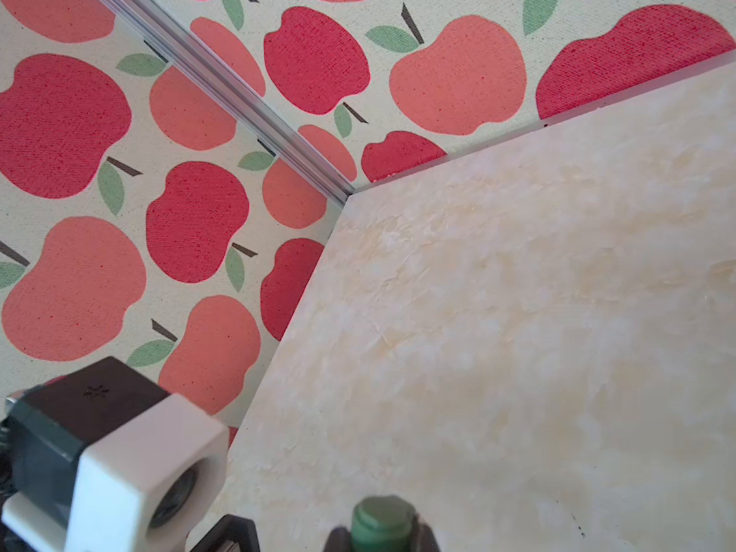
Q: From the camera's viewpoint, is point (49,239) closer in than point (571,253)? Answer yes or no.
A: no
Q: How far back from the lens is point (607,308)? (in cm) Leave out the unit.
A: 32.5
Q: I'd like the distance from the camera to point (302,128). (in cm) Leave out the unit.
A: 72.8
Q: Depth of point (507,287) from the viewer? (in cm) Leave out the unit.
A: 40.8
